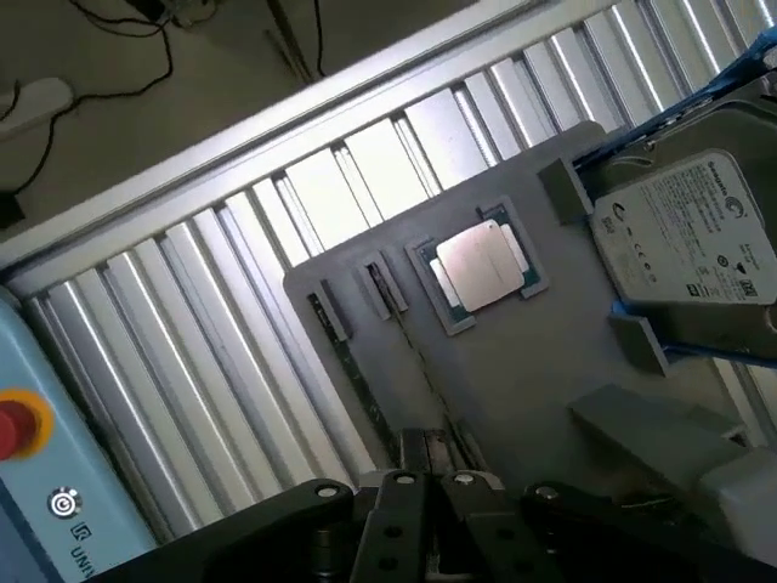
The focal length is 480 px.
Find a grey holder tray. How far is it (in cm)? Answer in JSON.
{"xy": [510, 378], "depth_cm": 27.9}
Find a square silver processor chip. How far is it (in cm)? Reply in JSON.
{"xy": [480, 264], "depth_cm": 26.4}
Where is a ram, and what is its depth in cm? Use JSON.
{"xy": [352, 371], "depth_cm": 27.6}
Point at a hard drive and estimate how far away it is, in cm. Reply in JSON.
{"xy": [692, 237], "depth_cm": 19.0}
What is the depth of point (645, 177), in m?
0.201
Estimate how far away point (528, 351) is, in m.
0.278
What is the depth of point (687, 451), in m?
0.178
